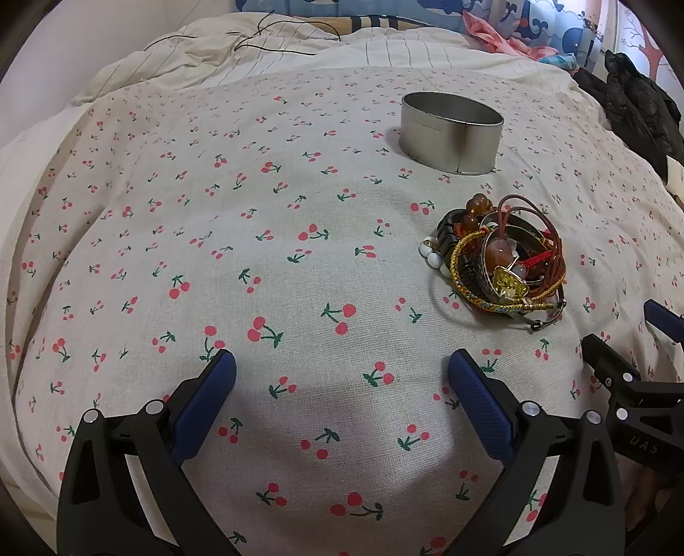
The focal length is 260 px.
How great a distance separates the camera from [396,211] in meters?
0.17

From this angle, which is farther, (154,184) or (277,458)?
(154,184)

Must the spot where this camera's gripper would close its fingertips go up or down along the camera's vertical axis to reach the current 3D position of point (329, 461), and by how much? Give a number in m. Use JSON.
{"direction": "down", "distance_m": 0.033}

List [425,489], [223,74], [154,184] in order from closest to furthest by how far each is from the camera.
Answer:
[425,489] < [154,184] < [223,74]

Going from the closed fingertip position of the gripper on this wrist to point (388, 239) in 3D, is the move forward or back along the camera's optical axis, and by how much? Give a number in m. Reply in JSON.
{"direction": "forward", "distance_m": 0.029}

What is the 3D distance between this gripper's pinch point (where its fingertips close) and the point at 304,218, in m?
0.09

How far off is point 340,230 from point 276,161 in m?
0.10

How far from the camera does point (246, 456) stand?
83 millimetres

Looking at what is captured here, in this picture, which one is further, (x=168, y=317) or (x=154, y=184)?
(x=154, y=184)

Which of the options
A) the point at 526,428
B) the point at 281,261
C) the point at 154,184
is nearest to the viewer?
the point at 526,428

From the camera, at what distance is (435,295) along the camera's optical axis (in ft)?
0.42

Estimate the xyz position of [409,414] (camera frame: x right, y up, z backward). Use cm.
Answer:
(2.7, -5.3, -9.2)

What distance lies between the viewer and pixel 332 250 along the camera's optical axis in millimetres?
141

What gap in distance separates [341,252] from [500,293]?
0.09 metres

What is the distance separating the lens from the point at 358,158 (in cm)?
19.7

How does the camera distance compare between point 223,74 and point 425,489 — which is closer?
point 425,489

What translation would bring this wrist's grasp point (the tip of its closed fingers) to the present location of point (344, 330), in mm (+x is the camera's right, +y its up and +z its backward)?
(2, 13, 17)

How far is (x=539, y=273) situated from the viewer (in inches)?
4.76

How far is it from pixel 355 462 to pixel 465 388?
0.05 meters

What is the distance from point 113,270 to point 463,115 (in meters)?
0.36

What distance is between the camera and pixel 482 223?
146 mm

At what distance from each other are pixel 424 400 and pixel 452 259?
65 millimetres

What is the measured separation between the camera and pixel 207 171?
21.1 cm

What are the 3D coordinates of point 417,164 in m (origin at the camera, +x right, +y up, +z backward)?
(0.065, 0.097, -0.200)

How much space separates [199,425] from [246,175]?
0.19 meters

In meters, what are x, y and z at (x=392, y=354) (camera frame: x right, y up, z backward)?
(0.022, -0.032, -0.107)

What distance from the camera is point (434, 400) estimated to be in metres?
0.10
